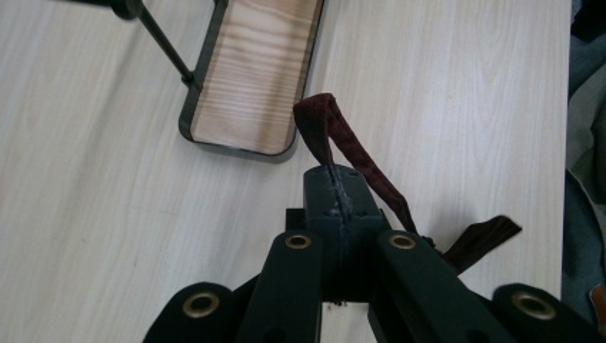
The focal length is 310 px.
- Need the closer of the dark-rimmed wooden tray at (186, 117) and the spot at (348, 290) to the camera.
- The spot at (348, 290)
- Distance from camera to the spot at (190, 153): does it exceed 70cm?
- No
